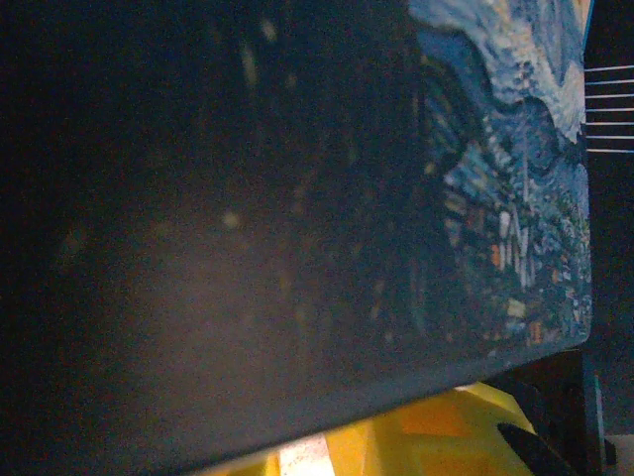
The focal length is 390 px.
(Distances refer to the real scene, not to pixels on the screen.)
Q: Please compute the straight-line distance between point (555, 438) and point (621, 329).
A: approximately 54.1 centimetres
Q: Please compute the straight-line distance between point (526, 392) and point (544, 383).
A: approximately 2.2 centimetres
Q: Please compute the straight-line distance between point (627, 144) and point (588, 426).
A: approximately 54.4 centimetres
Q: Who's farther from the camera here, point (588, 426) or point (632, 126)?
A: point (632, 126)
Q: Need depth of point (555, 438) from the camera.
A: approximately 13.5 centimetres
